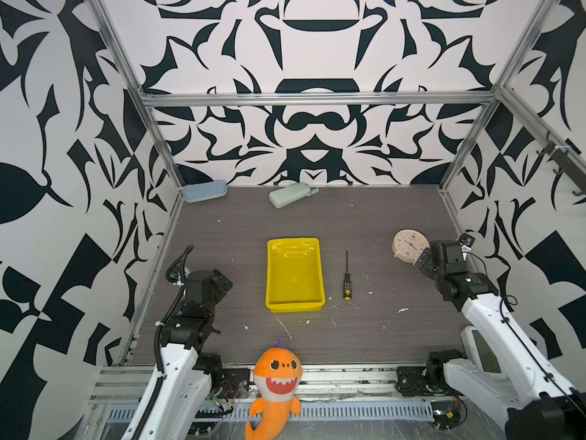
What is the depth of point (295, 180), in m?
1.254
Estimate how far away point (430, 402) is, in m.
0.736
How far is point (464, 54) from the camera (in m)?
0.864
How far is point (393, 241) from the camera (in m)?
1.022
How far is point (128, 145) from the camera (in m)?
0.915
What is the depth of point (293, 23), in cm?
79.8
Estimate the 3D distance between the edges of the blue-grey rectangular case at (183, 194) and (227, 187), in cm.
18.1
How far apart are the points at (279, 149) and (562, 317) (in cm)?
102.1
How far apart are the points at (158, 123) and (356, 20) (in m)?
0.765
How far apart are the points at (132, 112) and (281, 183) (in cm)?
61.9
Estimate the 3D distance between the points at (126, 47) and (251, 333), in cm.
95.3
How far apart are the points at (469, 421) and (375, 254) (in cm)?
51.3
